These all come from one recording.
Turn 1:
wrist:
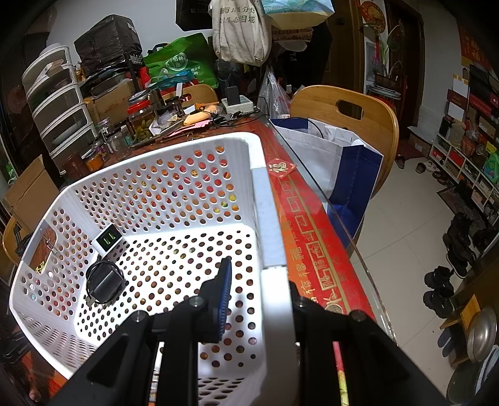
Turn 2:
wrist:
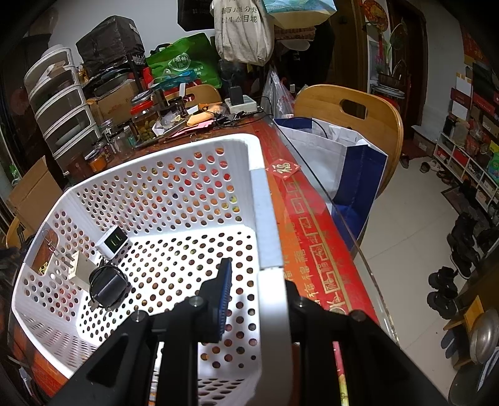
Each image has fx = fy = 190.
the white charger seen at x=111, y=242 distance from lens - 23.7 centimetres.
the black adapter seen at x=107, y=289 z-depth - 18.3 centimetres.
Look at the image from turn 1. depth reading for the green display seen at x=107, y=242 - 24.5 centimetres.
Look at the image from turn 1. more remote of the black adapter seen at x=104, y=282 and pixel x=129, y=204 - Pixel x=129, y=204.
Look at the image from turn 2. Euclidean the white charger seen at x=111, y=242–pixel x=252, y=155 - 24.8 centimetres.
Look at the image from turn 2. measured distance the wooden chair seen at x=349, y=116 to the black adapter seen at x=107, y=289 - 69.3 centimetres.
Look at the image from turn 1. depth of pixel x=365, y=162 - 41.6 centimetres.
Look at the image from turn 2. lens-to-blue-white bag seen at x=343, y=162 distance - 43.4 centimetres.
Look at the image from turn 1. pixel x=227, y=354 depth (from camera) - 15.4 centimetres.
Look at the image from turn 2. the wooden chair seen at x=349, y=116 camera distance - 47.0 centimetres.
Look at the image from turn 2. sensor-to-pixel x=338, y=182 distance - 47.7 centimetres.
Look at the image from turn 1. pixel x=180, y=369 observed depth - 4.6 centimetres.
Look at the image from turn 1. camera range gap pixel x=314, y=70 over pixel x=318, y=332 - 71.4 centimetres.
